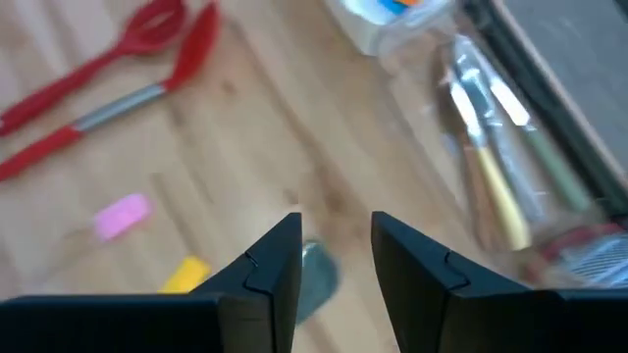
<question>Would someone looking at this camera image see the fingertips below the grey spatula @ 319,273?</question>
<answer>No.</answer>
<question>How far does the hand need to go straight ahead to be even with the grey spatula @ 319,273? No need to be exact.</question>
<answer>18 centimetres in the pointing direction.</answer>
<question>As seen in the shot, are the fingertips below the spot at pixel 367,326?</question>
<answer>No.</answer>
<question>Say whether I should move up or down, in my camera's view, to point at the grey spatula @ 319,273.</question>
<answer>Shift down, then it points at the grey spatula @ 319,273.</answer>
